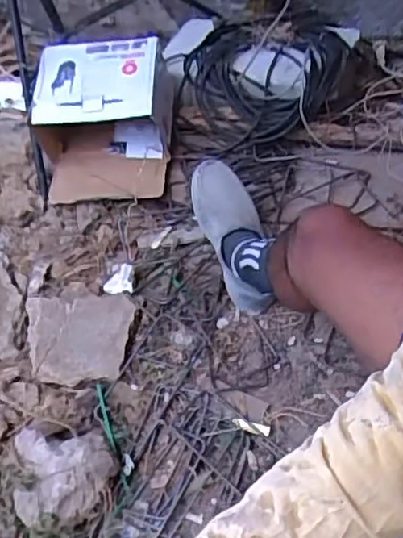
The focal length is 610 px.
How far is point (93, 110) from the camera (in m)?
1.085
